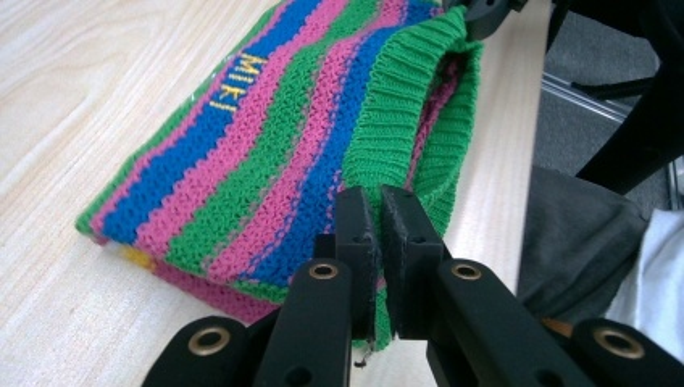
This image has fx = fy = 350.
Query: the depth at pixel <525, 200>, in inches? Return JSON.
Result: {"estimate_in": 7.5}
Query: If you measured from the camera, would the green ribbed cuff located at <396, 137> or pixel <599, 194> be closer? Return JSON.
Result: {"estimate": "green ribbed cuff located at <396, 137>"}
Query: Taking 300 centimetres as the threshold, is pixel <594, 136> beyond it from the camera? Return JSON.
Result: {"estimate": false}
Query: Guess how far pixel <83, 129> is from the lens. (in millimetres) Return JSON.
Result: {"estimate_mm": 165}
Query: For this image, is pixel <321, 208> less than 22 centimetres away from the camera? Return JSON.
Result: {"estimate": true}
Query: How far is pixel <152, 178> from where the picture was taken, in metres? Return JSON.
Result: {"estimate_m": 0.118}
